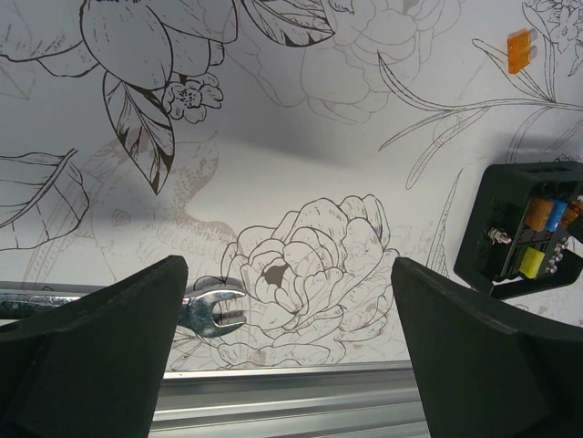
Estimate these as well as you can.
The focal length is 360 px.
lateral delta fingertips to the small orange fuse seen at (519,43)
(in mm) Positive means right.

129

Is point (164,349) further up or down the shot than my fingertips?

down

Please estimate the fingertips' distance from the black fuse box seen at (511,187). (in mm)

154

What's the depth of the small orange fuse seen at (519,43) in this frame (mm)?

191

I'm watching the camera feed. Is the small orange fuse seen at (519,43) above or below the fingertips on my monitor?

above

